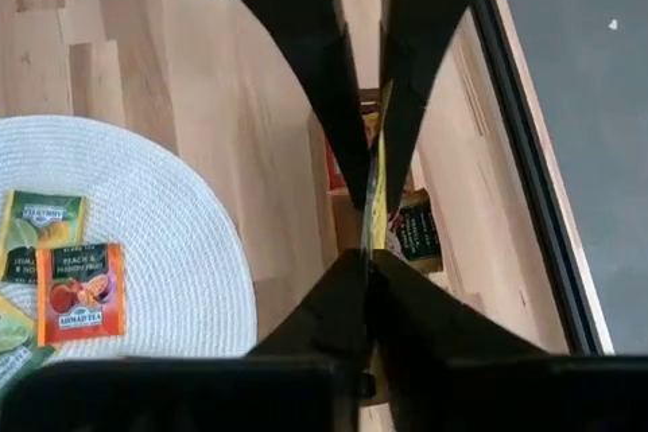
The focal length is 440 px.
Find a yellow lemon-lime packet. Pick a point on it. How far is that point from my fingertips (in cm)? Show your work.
Where the fingertips would meet: at (374, 265), depth ≈ 10.9 cm
Yellow lemon-lime packet: at (43, 217), depth ≈ 36.5 cm
Forward = object depth - fingertip depth = 36.5 - 10.9 = 25.6 cm
Right of the fingertips ≈ -25.3 cm
Down from the fingertips ≈ 0.4 cm
Straight-line distance = √(forward² + right² + down²) = √(25.6² + (-25.3)² + 0.4²) = 36.0 cm
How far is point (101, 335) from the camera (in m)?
0.35
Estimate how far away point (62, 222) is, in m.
0.36
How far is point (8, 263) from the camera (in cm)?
35.5
